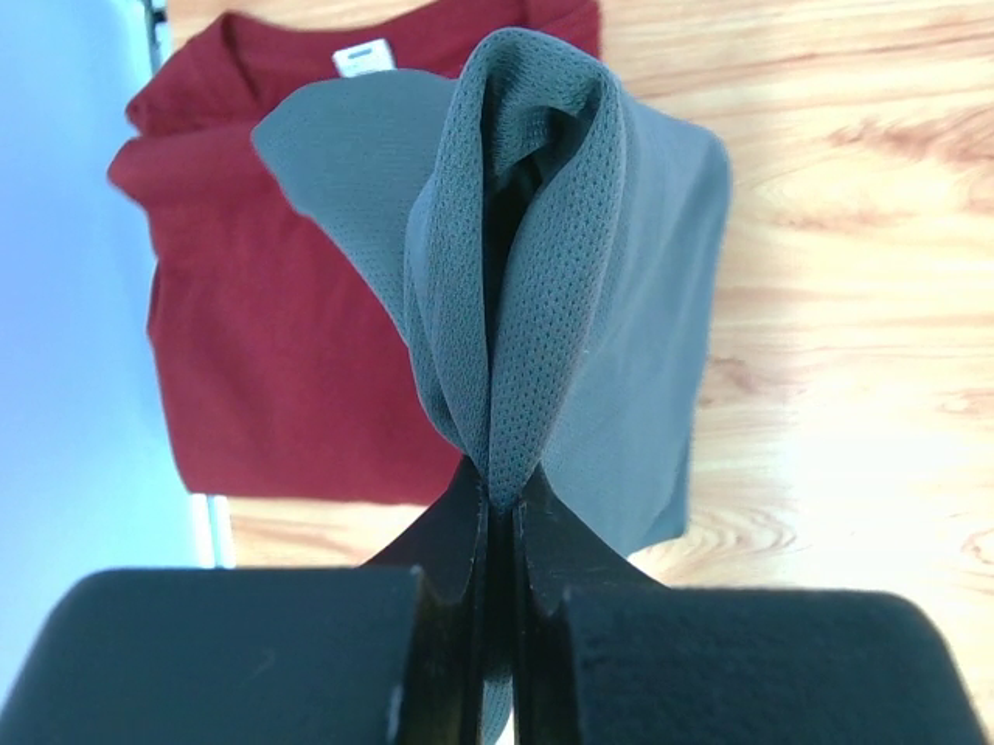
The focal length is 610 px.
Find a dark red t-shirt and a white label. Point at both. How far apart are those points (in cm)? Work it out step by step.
Dark red t-shirt: pixel (288, 381), depth ≈ 30.9 cm
White label: pixel (364, 58), depth ≈ 29.8 cm
Offset across the image ≈ 16.5 cm
Depth offset = 30.9 - 29.8 = 1.1 cm
Straight-line distance = √(offset across the image² + depth offset²) = √(16.5² + 1.1²) = 16.5 cm
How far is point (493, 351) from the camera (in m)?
0.112
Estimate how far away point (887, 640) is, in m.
0.031
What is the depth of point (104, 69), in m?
0.344
